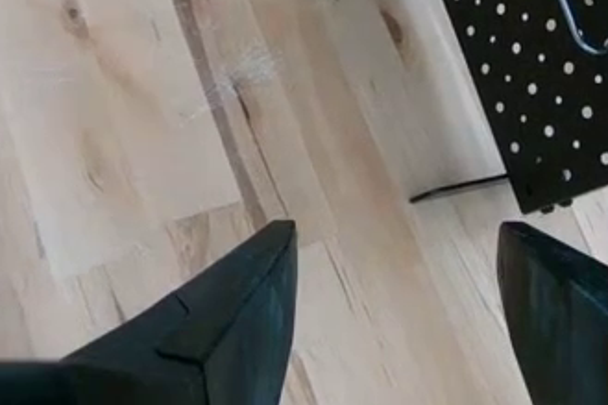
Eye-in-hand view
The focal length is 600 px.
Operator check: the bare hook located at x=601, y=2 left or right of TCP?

Right

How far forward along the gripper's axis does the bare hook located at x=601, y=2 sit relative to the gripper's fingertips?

~8.0 inches

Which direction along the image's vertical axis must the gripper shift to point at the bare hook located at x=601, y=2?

Up

